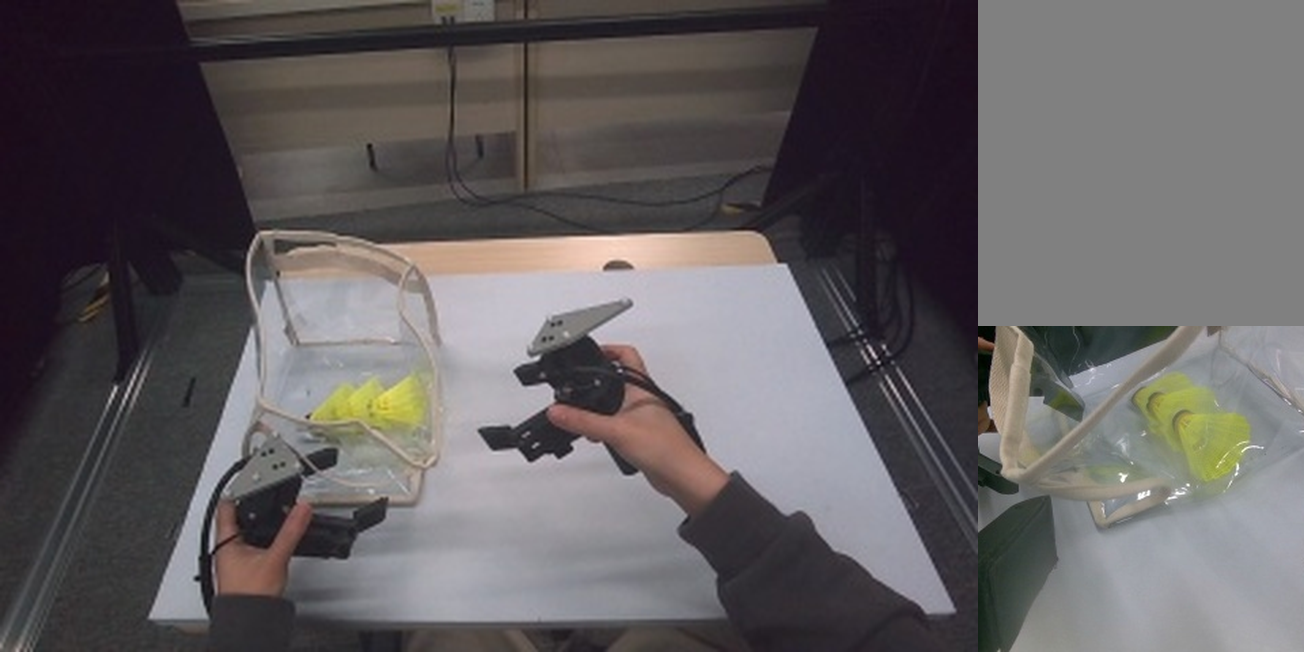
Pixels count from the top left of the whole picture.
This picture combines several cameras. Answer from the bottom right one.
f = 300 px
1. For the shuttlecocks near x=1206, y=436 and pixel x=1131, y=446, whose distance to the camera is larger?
pixel x=1131, y=446
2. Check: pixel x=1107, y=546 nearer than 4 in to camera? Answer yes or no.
no
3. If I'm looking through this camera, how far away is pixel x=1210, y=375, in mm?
366
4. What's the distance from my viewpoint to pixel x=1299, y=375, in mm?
335
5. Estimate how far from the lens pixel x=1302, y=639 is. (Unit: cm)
18.7
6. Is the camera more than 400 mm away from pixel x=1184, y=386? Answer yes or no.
no
